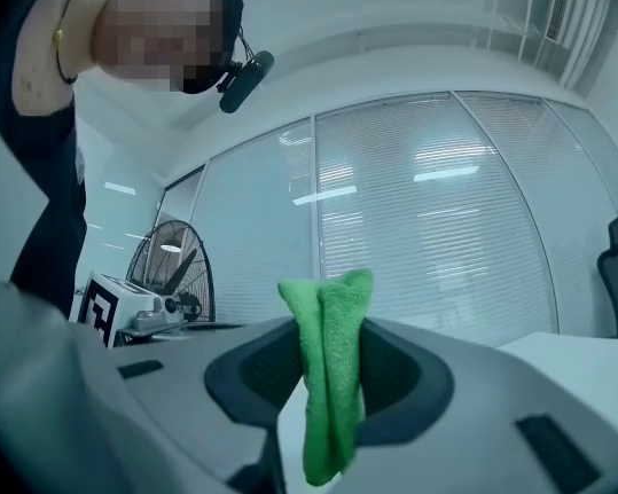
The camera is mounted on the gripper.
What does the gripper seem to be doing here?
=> Holding a green cloth
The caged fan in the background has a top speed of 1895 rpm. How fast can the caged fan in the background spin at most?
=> The fan's top speed is 1895 rpm.
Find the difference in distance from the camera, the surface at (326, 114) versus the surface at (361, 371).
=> 94.6 cm
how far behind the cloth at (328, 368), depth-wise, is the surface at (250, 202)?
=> 96.8 cm
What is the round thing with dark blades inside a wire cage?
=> A fan
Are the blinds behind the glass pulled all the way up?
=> No, the blinds are lowered behind the glass.
